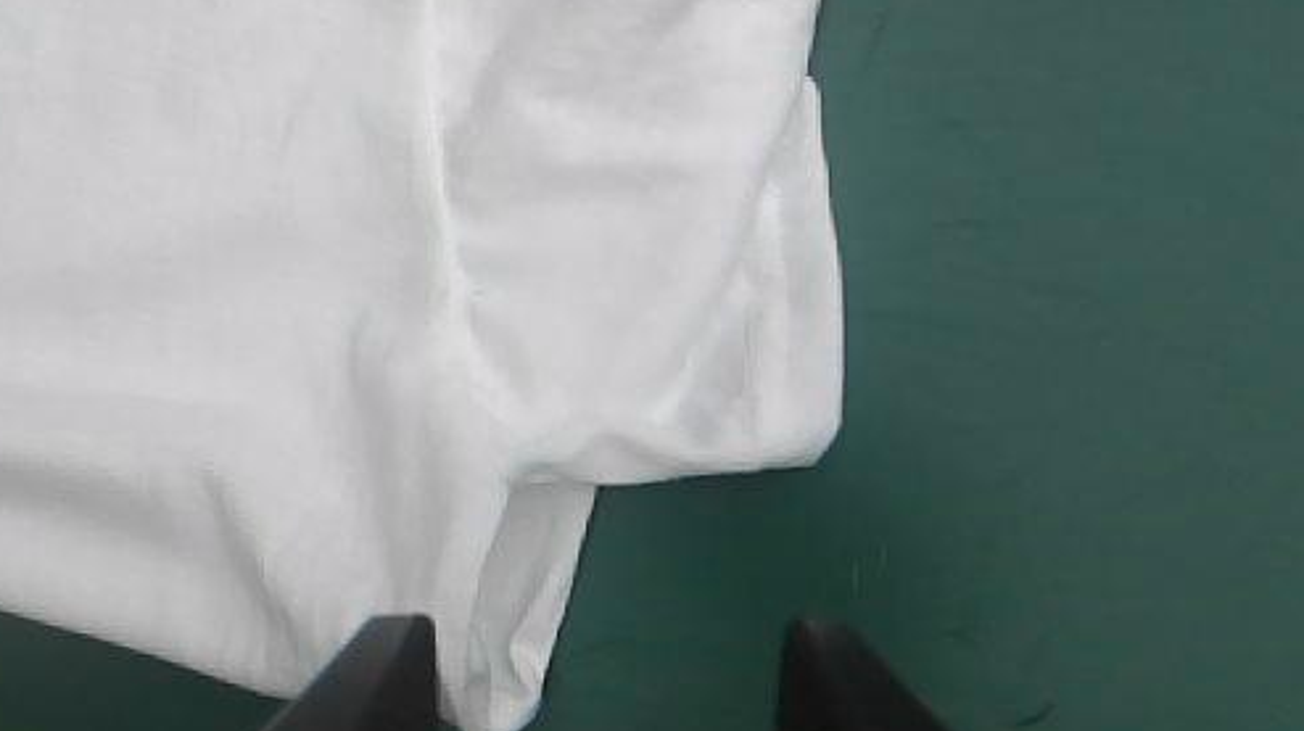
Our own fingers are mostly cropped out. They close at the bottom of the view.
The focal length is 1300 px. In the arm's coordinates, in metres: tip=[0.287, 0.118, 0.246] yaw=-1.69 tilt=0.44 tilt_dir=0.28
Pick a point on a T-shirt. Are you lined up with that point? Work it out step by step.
T-shirt: at (281, 191)
Going straight down, the gripper lands at: (724, 549)
Error right in the image ≈ -0.099 m
Error up in the image ≈ 0.077 m
Image right, in the arm's axes = (cos(yaw), sin(yaw)) = (cos(-1.69), sin(-1.69)) = (-0.119, -0.993)
Image up, in the arm's axes = (-sin(yaw), cos(yaw)) = (0.993, -0.119)
Move = error right × image right + error up × image up = -0.099 × (-0.119, -0.993) + 0.077 × (0.993, -0.119) = (0.088, 0.089) m
Target = tip + move = (0.287, 0.118) + (0.088, 0.089) = (0.375, 0.207) m
Distance to move = √(0.088² + 0.089²) = 0.125 m
Lined up (within 0.02 m)? 0.125 ≥ 0.02, so no
